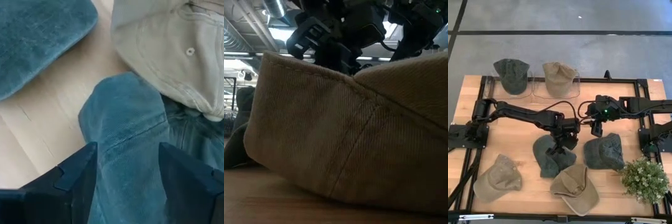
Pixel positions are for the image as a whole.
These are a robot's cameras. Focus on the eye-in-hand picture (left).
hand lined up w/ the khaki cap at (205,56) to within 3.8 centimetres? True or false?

False

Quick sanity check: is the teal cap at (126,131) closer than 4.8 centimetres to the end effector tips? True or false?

True

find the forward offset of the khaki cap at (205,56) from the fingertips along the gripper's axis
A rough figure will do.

0.10 metres

